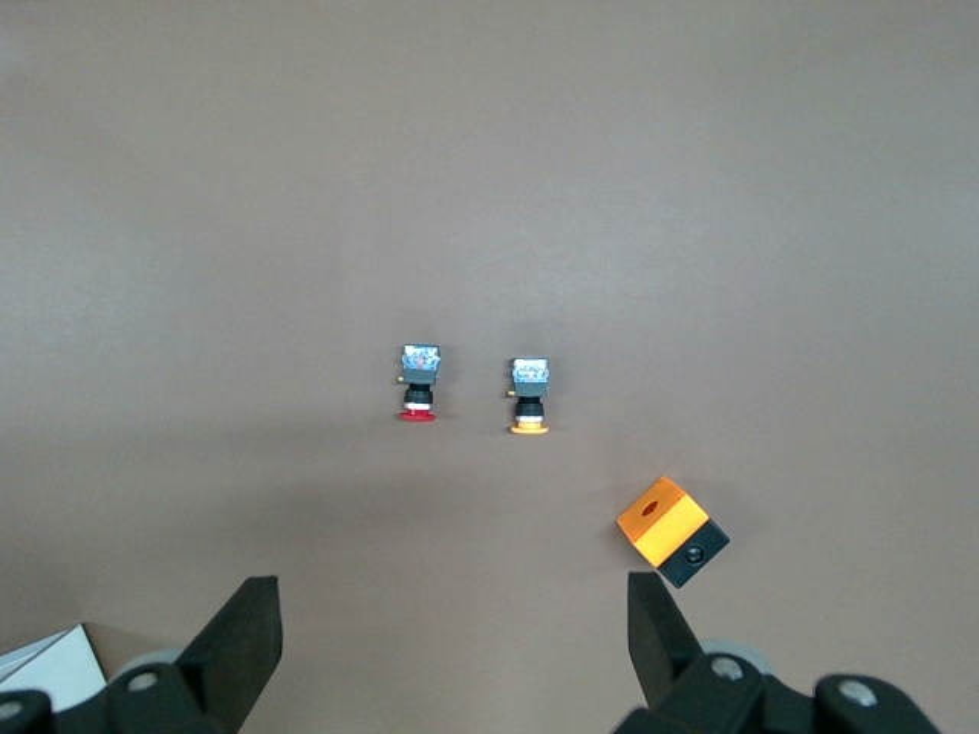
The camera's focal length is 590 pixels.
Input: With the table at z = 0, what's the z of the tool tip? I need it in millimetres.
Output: The tips are 461 millimetres up.
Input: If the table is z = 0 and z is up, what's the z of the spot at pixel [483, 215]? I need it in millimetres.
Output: It's 0 millimetres up.
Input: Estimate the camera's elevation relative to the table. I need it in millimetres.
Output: The camera is at 619 millimetres.
